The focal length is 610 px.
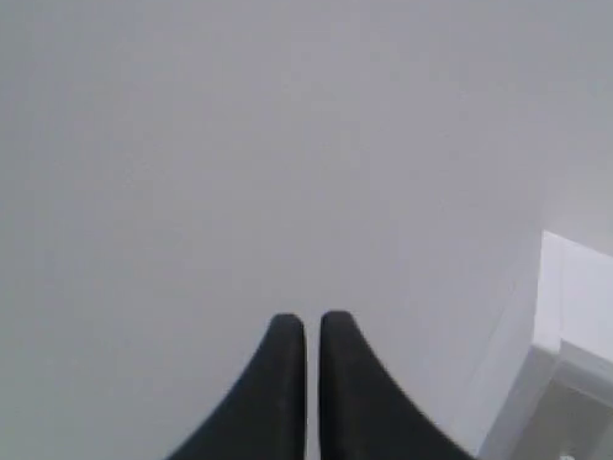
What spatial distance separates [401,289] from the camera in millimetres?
715

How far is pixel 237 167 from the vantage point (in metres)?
0.713

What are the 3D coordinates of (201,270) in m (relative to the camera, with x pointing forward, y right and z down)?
(0.773, -0.133, 0.051)

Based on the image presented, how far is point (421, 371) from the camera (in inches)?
29.33

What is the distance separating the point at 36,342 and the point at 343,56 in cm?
61.3

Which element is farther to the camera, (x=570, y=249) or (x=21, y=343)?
(x=21, y=343)

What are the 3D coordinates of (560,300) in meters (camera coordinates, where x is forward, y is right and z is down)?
(0.490, 0.202, 0.055)

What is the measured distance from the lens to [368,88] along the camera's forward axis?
64.0 centimetres

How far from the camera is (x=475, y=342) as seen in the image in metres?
0.709

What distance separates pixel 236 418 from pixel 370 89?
1.931ft

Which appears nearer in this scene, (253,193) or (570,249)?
(570,249)

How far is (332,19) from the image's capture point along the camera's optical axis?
24.65 inches

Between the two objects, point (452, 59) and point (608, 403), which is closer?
point (608, 403)

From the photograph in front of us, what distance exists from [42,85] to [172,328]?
13.86 inches

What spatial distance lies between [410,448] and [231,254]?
0.687 metres

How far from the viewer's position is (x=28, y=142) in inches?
31.34

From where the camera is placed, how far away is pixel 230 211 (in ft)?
2.410
